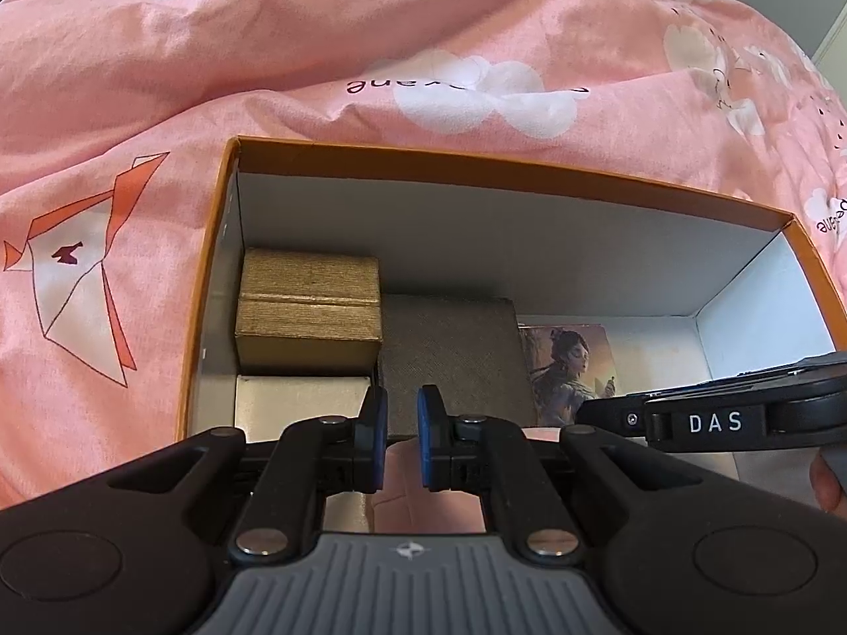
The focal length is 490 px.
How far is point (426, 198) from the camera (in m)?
0.20
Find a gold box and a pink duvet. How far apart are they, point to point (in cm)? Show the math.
Gold box: at (309, 311), depth ≈ 19.4 cm
Pink duvet: at (52, 135), depth ≈ 24.9 cm
Offset in the image plane ≈ 21.9 cm
Depth offset = 24.9 − 19.4 = 5.5 cm
Total distance = √(offset in the image plane² + depth offset²) = √(21.9² + 5.5²) = 22.6 cm
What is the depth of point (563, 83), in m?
0.35
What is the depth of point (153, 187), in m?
0.24
